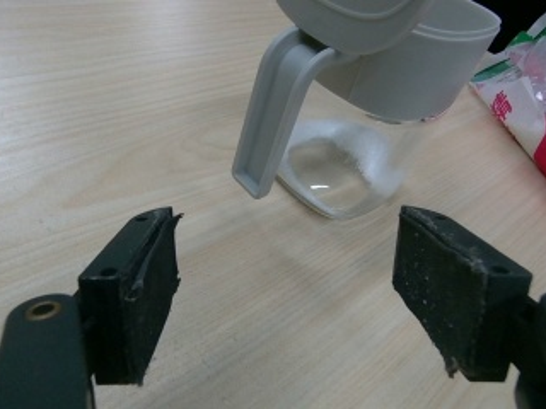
- estimated 3D distance, the point at (483, 111) to the point at (519, 109) (centimetres): 4.3
- point-to-point distance the point at (152, 305)–the point at (441, 208) (centimetres): 20.5
- further back: the point at (488, 333) or the point at (439, 31): point at (439, 31)
- the point at (483, 111) depth (from camera) (centimetres): 35.2
